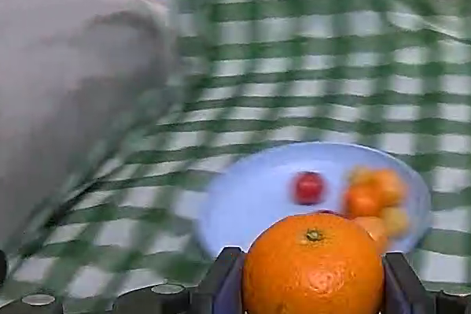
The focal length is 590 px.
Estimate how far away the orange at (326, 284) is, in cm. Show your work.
Actual size: about 3.0 cm
Edges: (242, 284), (382, 284)
Size in the image = 382 - 242 = 140 px
Depth = focal length * actual size / size in the image = 590 * 3.0 / 140 = 12.6 cm
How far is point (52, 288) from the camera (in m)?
0.46
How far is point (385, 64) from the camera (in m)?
0.73
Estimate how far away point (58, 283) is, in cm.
46.3
